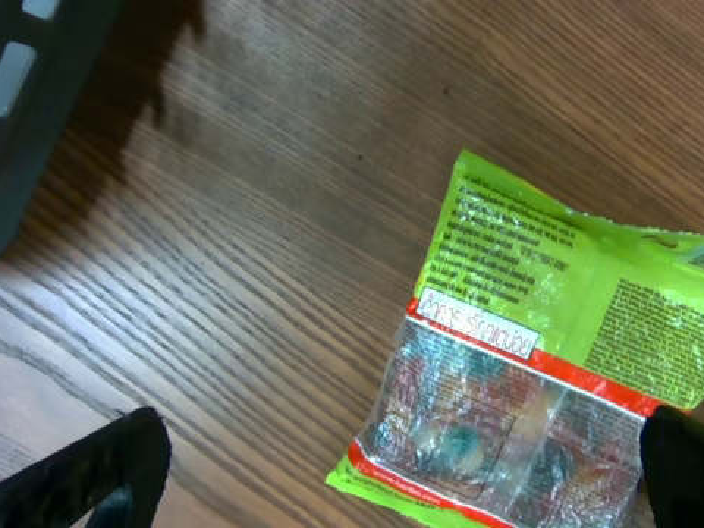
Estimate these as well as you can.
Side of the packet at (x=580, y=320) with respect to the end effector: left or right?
I'd say right.
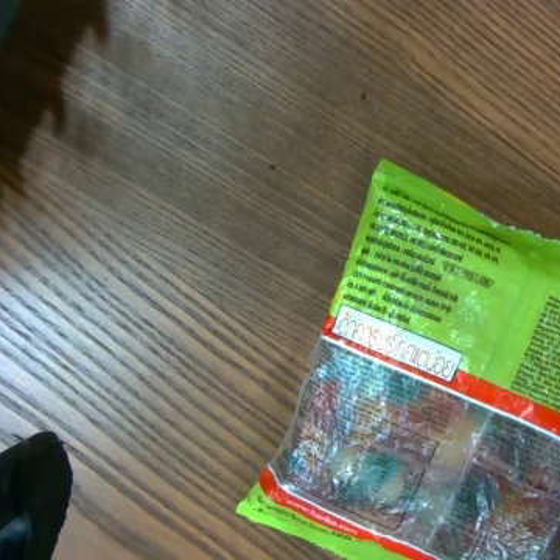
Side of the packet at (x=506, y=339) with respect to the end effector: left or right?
I'd say right.
